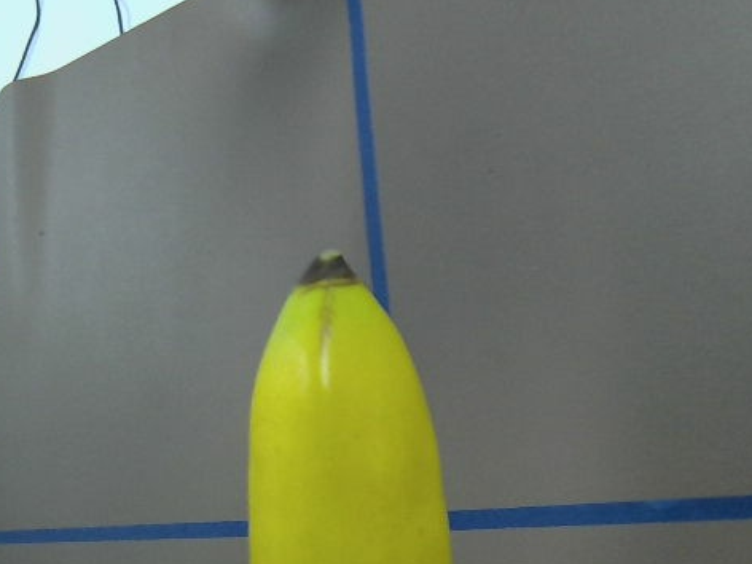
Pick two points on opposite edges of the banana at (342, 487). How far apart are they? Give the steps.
Actual size ≈ 3.8 cm
Edge pixels: (249, 487), (442, 487)
Size in pixels = 442 - 249 = 193 px
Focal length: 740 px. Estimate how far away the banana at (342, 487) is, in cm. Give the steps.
Distance = focal length × actual size / size in pixels = 740 × 3.8 / 193 = 14.6 cm
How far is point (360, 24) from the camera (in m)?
0.474
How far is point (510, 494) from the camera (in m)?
0.370
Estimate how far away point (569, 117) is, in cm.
38.8
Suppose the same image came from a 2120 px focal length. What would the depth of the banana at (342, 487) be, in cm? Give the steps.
Distance = focal length × actual size / size in pixels = 2120 × 3.8 / 193 = 41.7 cm
